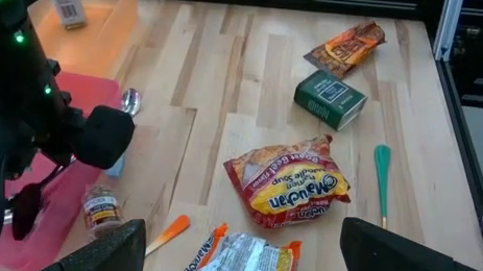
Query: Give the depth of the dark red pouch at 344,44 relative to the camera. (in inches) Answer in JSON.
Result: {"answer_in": 21.6}
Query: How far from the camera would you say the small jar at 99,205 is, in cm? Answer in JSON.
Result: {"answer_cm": 36.6}
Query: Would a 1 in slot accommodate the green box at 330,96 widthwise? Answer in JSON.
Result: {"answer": false}
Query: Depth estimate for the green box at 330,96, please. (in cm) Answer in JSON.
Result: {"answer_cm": 46.4}
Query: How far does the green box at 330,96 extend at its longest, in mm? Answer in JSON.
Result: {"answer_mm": 89}
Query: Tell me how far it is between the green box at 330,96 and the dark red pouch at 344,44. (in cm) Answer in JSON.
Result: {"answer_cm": 14.4}
